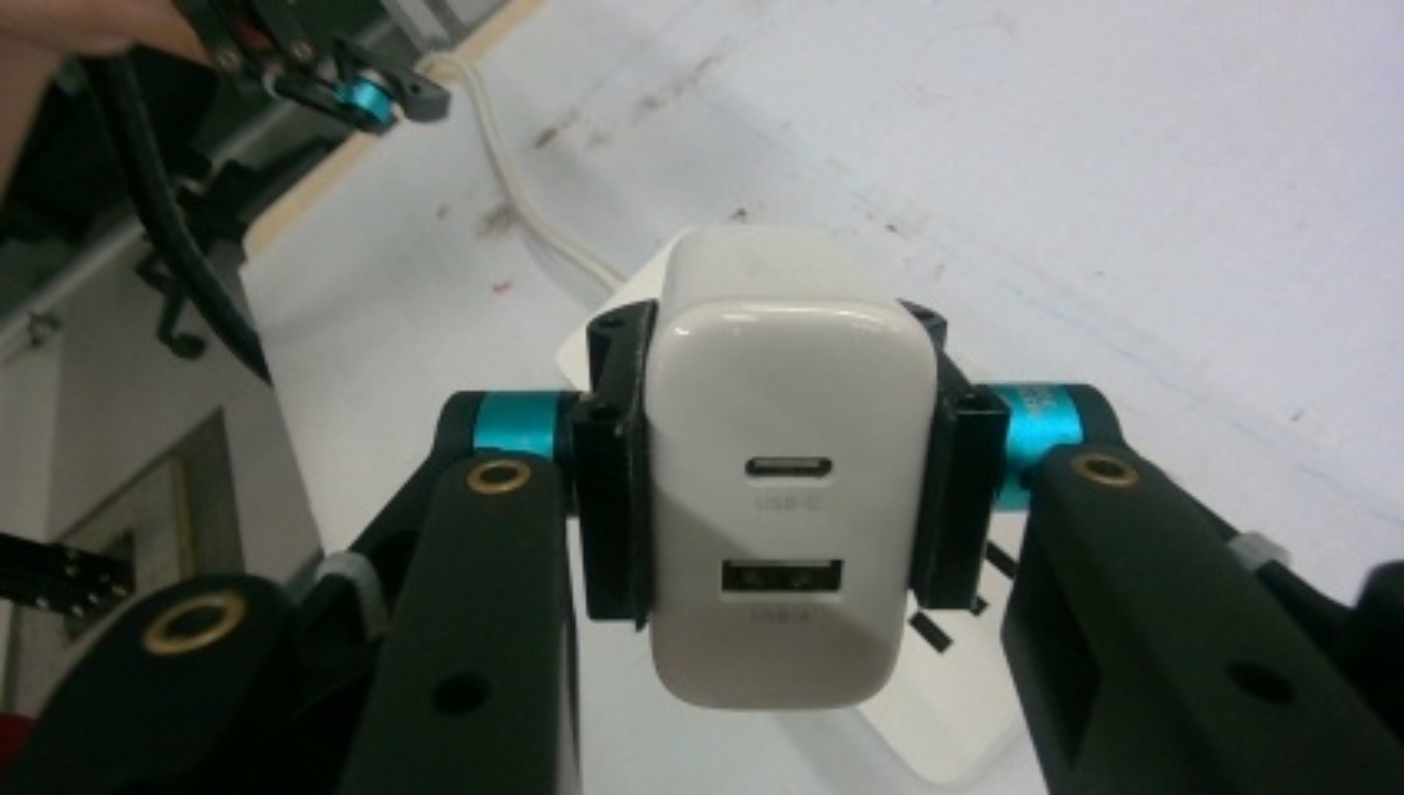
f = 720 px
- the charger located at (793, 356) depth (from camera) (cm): 8
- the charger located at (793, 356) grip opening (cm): 3
